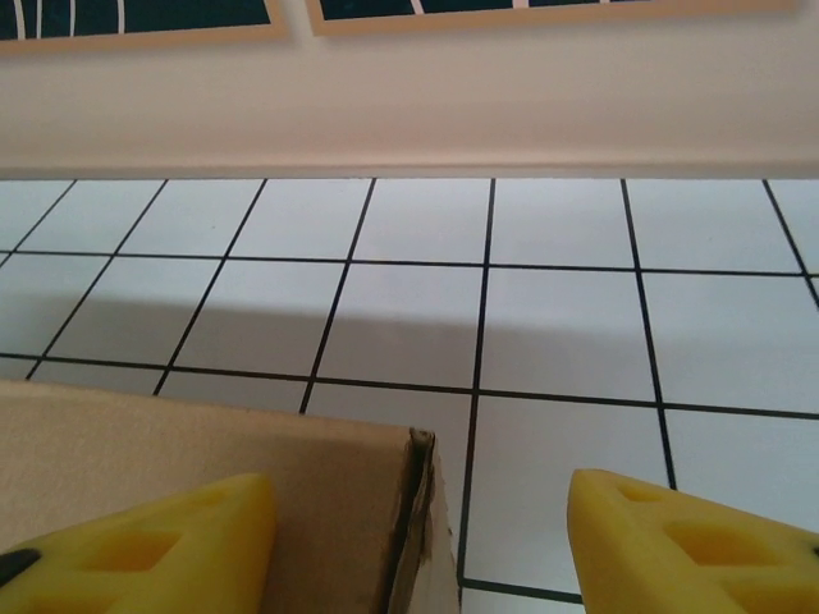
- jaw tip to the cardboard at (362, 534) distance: 2 cm
